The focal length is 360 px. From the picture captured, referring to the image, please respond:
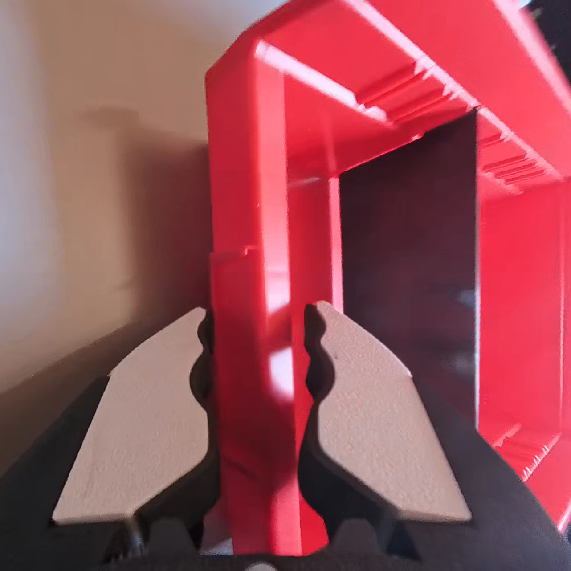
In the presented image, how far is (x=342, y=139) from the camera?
0.175 meters

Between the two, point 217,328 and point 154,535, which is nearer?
point 154,535

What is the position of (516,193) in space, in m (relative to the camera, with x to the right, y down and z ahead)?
(0.178, -0.067, 0.309)

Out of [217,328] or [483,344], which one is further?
[483,344]

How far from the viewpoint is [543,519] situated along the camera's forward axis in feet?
0.195

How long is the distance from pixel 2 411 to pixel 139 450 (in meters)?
0.071

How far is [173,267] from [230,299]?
1.63 inches

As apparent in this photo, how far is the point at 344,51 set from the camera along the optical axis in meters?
0.126

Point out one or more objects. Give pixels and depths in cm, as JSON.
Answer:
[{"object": "black divider", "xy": [408, 277], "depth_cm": 18.4}, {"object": "red bin", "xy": [528, 300], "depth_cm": 30.8}]

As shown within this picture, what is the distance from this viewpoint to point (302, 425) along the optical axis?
18.7 cm

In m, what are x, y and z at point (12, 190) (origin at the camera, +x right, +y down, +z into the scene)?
(-0.088, -0.029, 0.114)

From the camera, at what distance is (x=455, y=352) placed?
0.547 feet

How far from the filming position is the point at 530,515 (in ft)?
0.197

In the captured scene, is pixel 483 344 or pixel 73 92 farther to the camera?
pixel 483 344

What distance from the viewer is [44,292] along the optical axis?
4.60 inches

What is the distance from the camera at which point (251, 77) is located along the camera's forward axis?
0.117 metres

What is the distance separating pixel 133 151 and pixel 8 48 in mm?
44

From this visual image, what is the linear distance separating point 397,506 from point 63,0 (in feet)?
0.588
